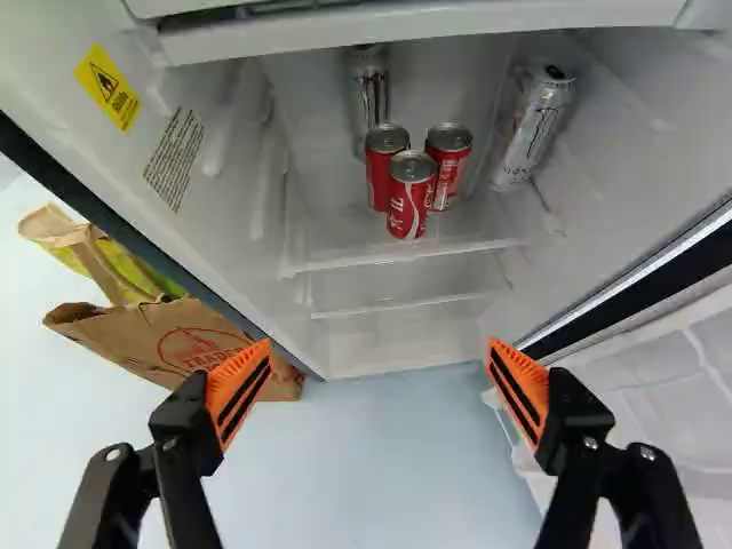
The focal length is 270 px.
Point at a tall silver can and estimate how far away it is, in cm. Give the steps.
Location: (524, 136)
Edge pixels: (505, 116), (552, 140)
Span in pixels = sqrt((552 - 505)^2 + (140 - 116)^2) = 53 px
Actual span: about 6.5 cm
Distance from the camera = focal length * actual span / span in pixels = 270 * 6.5 / 53 = 33.1 cm
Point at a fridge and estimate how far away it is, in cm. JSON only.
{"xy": [222, 168], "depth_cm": 24.5}
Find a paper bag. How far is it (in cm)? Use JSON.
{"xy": [161, 342], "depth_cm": 49.6}
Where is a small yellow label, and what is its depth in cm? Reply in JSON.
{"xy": [97, 73], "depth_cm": 12.7}
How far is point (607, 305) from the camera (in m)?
0.332
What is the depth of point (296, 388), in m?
0.632
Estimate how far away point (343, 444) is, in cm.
60.3
